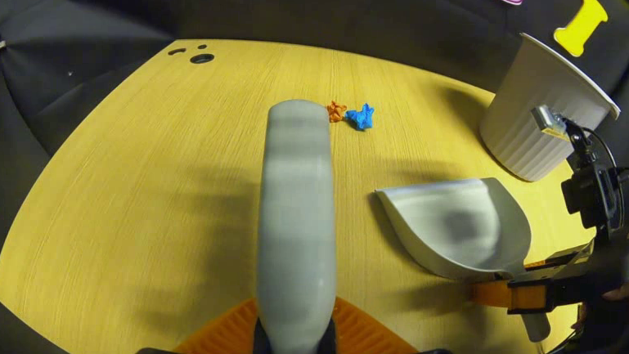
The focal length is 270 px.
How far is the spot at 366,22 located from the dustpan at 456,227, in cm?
Around 48.0 centimetres.

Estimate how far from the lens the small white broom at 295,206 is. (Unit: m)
Around 0.120 metres.

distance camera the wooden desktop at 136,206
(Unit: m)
Around 0.245 metres.

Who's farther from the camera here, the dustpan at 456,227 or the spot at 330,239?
The dustpan at 456,227.

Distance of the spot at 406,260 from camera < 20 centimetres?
Nope.

